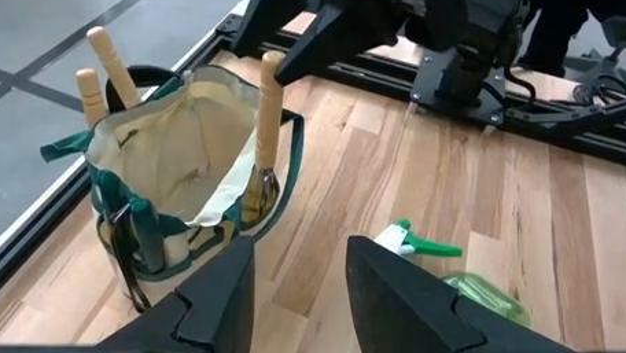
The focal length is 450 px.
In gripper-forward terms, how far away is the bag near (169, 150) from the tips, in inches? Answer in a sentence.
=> The forward offset of the bag near (169, 150) from the gripper's fingertips along the gripper's pointing direction is 13.8 in.
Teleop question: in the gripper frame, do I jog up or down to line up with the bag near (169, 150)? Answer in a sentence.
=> To aim directly at the bag near (169, 150), the end effector must shift, in its own frame, down.
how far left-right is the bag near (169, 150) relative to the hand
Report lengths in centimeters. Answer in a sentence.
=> The off-center distance of the bag near (169, 150) from the gripper centerline is 10.8 cm left.
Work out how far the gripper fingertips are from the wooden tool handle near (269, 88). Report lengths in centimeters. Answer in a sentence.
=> The wooden tool handle near (269, 88) is located 20.4 cm from the end effector's fingertips.
